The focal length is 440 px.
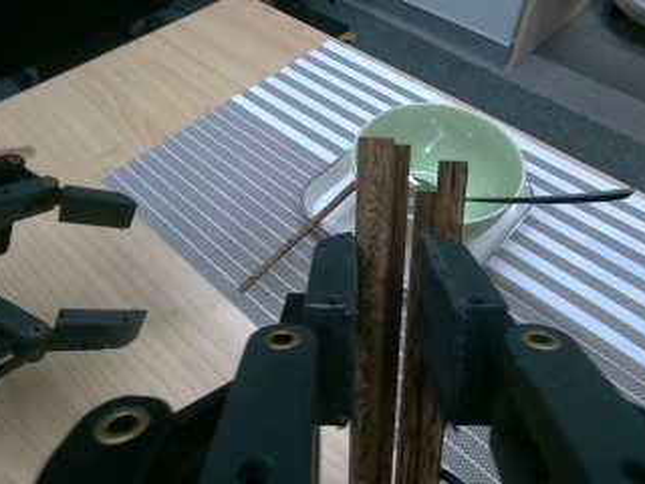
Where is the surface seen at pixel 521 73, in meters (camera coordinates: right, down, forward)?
(0.673, -0.570, 1.436)

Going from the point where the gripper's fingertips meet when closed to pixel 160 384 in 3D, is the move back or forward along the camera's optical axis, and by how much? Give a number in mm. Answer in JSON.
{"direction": "forward", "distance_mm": 178}

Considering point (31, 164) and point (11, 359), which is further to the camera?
point (31, 164)

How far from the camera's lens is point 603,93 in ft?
4.445

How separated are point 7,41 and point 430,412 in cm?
164.3

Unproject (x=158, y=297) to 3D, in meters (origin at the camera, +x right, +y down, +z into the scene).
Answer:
(-0.119, 0.040, 0.327)

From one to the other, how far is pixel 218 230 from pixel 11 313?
0.174 m

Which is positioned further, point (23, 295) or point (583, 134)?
point (583, 134)

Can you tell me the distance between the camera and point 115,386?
29.1cm

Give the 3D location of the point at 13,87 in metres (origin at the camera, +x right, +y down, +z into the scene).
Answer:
(-0.969, -0.485, 1.429)

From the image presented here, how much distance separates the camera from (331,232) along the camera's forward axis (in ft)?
1.102

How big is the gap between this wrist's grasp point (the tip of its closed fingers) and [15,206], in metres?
0.228

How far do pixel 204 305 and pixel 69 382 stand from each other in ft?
0.314

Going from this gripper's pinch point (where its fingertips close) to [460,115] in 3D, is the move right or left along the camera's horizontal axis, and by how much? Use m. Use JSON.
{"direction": "right", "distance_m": 0.092}

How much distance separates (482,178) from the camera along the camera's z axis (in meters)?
0.331

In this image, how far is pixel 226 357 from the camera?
0.977ft

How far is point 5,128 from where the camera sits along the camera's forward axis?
447 millimetres

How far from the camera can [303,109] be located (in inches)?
17.43

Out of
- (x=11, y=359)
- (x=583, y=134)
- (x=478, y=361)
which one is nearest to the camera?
(x=478, y=361)

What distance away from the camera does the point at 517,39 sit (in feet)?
4.529

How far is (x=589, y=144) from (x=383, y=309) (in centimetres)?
139.9

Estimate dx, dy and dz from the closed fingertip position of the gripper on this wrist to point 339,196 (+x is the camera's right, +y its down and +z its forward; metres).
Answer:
(-0.002, -0.042, 0.230)

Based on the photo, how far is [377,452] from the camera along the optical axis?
9.7cm

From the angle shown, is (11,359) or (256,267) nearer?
(11,359)

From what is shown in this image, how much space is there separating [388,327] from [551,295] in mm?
269

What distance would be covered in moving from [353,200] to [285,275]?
0.288 feet

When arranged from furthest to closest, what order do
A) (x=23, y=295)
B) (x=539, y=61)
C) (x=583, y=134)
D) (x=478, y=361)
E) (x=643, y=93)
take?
(x=539, y=61) → (x=643, y=93) → (x=583, y=134) → (x=23, y=295) → (x=478, y=361)
